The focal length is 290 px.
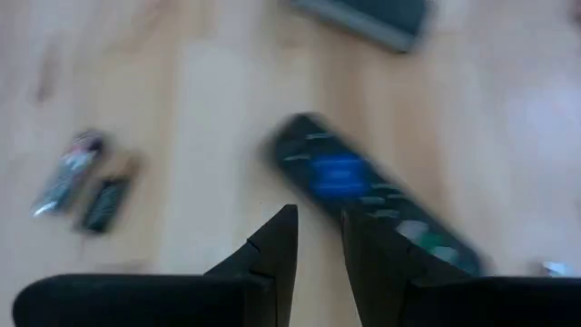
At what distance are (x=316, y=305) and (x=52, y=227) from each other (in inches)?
5.91

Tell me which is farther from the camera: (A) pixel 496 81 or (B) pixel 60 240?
(A) pixel 496 81

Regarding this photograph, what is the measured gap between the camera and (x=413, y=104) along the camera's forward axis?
0.201 meters

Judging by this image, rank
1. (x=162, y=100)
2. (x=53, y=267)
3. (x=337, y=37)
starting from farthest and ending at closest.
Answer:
(x=337, y=37)
(x=162, y=100)
(x=53, y=267)

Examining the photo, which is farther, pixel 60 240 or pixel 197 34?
pixel 197 34

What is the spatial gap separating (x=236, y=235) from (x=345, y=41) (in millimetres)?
154

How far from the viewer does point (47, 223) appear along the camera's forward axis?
6.26 inches

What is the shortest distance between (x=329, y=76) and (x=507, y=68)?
13.7 centimetres

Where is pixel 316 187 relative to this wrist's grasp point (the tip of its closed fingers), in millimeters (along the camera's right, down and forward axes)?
(2, -8, 49)

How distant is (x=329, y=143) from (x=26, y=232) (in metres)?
0.171

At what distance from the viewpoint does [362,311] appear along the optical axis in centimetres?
8.1

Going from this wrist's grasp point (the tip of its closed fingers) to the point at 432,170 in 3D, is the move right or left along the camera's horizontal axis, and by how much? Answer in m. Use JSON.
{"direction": "right", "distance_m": 0.079}

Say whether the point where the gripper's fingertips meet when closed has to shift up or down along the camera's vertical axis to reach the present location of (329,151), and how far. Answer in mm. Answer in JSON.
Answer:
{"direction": "up", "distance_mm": 27}

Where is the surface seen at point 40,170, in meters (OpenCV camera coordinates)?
(-0.145, 0.002, 0.167)

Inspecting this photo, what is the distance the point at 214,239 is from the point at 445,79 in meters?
0.190

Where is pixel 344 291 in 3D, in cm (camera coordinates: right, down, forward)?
(2.8, 6.9, 16.2)

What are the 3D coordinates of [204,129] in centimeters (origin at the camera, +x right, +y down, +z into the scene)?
(-5.5, -2.3, 18.3)

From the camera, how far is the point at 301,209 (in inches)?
6.81

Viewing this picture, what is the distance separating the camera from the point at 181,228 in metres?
0.164

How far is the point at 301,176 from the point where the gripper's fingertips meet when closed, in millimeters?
52

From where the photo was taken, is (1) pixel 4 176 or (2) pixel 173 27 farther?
(2) pixel 173 27

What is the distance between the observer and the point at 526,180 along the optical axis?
0.192 metres

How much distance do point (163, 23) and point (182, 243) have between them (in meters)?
0.151

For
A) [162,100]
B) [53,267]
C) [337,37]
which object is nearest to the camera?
[53,267]

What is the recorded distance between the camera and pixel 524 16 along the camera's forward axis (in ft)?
0.769

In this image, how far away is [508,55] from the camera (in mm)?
221

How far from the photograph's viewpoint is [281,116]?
0.623 ft
